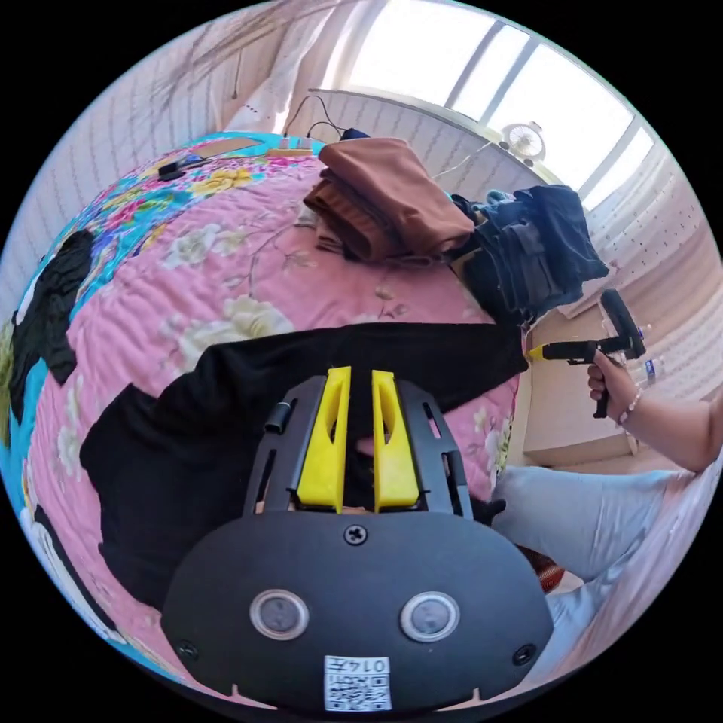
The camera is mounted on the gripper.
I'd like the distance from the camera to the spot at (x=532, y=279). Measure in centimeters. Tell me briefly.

Around 33.8 centimeters.

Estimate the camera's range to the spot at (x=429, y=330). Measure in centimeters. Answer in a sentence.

It's 33.5 centimeters away.

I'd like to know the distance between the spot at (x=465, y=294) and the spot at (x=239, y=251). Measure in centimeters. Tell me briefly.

About 49.8 centimeters, straight-line.

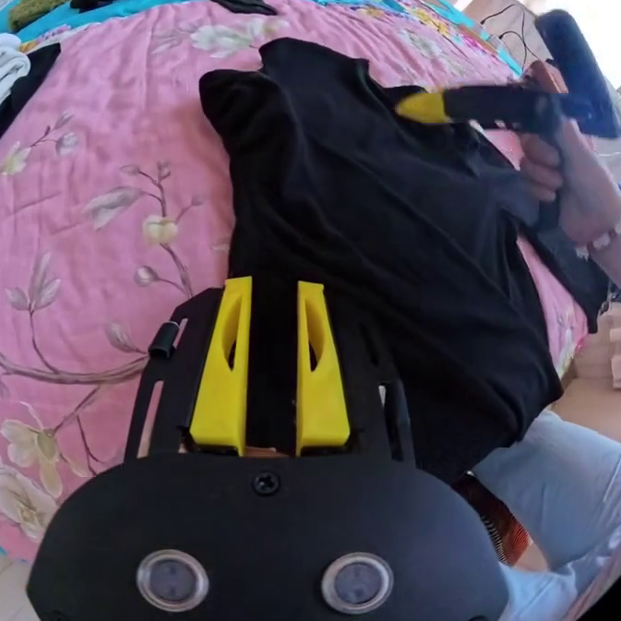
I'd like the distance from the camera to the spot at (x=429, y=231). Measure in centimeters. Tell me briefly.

Around 24.9 centimeters.

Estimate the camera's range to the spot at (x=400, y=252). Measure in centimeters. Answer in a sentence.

It's 23.6 centimeters away.

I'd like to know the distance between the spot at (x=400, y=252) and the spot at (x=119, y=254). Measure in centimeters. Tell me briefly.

About 25.2 centimeters, straight-line.

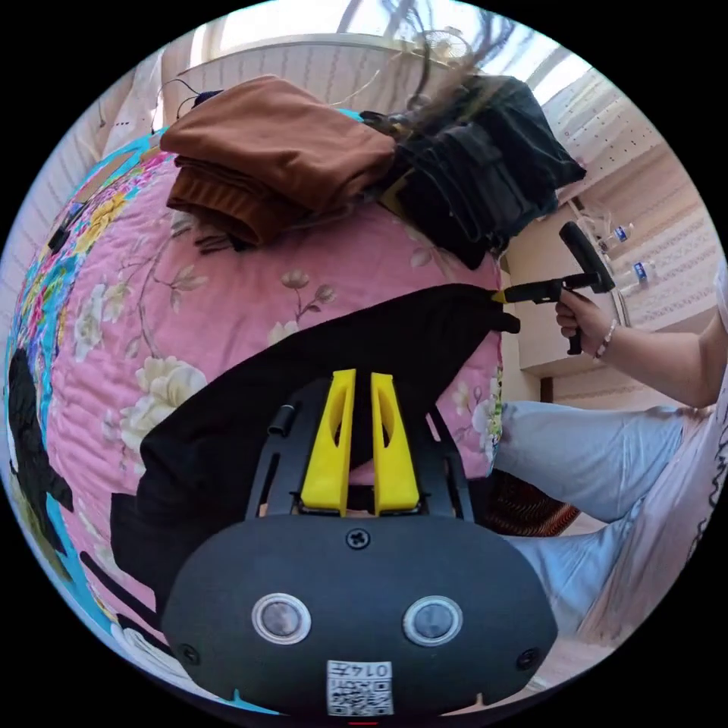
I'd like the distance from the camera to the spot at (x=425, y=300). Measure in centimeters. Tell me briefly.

Around 28.8 centimeters.

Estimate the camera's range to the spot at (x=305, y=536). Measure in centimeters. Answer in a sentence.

It's 4.5 centimeters away.

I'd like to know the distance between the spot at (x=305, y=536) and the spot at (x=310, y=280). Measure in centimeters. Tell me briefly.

About 28.7 centimeters, straight-line.

